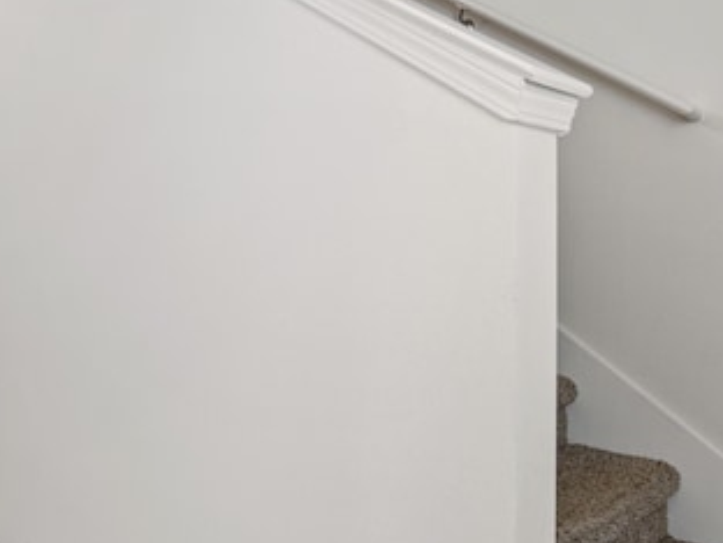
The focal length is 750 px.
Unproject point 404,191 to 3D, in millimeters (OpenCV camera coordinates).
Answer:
(63, -128, 1220)

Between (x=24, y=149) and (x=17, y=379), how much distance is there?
0.73 meters

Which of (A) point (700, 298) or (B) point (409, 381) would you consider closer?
(B) point (409, 381)

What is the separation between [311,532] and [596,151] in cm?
139

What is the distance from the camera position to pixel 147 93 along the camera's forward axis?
68.8 inches

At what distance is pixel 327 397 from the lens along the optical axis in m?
1.34

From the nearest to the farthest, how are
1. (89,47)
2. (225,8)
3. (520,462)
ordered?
(520,462), (225,8), (89,47)

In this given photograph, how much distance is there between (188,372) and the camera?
1618mm

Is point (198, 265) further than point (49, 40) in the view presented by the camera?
No

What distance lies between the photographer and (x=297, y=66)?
139cm

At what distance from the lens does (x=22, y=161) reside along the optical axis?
7.44 ft

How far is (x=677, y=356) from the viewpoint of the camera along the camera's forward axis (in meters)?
2.09

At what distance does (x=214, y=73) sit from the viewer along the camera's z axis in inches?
61.6

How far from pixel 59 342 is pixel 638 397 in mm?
1587

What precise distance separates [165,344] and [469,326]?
2.66 ft

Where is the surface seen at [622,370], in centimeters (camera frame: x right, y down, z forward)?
(69, 26, 218)

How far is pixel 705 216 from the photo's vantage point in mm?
2045

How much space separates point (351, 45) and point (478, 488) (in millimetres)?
742

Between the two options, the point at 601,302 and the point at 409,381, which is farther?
the point at 601,302

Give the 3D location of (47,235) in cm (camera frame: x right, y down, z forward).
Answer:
(-94, -11, 213)

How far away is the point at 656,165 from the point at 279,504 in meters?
1.36

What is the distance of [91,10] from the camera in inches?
76.9

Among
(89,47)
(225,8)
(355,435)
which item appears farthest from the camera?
(89,47)
